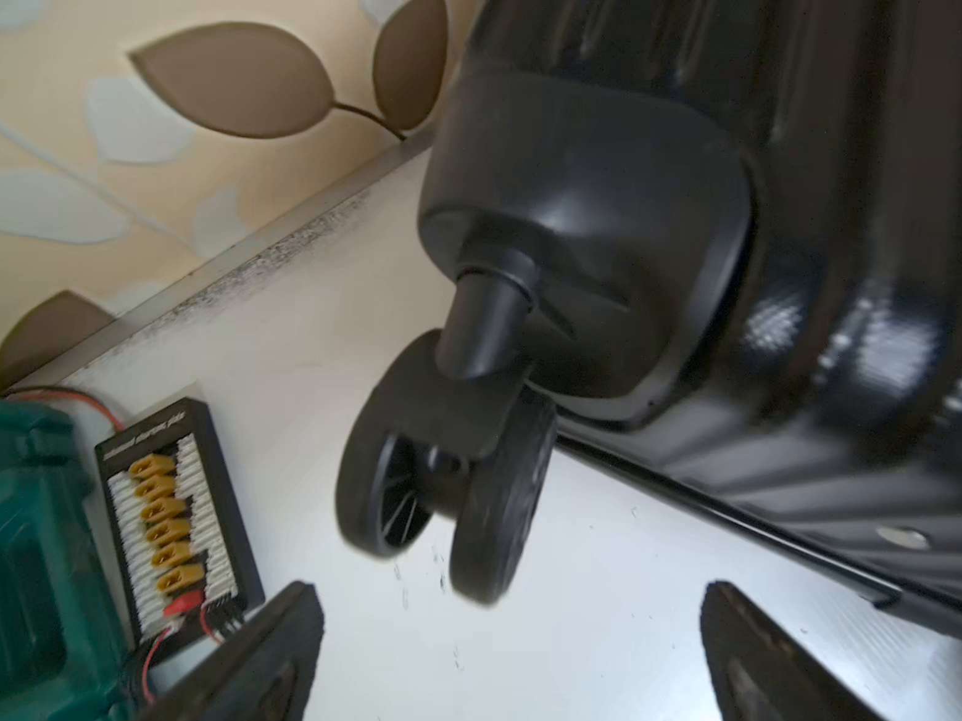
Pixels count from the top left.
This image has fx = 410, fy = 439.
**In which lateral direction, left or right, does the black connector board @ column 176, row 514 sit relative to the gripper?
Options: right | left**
left

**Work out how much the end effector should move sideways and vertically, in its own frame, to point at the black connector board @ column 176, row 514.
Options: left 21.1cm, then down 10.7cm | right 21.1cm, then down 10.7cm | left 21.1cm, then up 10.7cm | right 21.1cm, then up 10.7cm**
left 21.1cm, then down 10.7cm

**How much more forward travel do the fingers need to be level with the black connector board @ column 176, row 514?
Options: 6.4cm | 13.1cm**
13.1cm

